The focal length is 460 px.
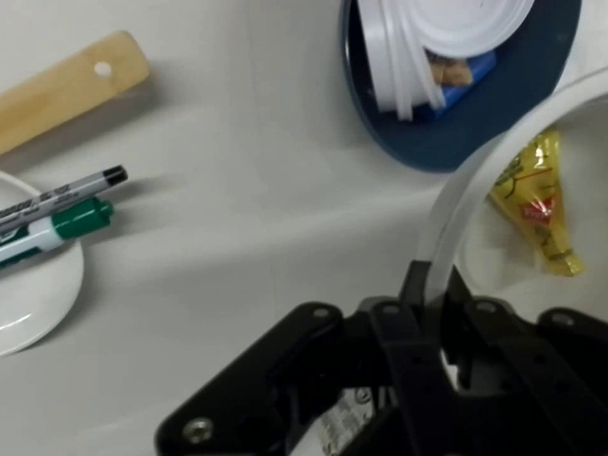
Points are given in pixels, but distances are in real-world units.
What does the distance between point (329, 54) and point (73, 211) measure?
0.182 metres

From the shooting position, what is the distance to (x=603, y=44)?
38.8cm

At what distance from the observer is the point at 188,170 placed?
0.306 m

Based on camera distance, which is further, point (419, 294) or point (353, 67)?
point (353, 67)

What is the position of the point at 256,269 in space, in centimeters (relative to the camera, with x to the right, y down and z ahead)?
(-3.5, 3.2, 35.7)

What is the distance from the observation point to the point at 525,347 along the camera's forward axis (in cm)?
9.8

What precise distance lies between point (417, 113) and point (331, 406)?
0.760ft

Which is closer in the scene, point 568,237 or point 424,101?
point 568,237

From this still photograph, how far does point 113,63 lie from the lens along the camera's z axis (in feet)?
0.769

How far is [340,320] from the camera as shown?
118 mm

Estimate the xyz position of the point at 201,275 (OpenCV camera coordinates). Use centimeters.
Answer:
(-7.3, 3.4, 34.1)

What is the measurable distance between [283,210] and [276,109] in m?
0.074

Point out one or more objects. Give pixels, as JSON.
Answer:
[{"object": "yellow wrapper", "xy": [537, 209]}]

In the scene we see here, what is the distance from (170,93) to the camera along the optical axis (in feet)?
0.927

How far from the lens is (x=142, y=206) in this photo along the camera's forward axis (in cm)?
30.5

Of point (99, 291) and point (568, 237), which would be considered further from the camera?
point (99, 291)

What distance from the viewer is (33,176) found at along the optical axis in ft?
0.901

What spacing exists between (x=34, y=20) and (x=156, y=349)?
0.725 feet
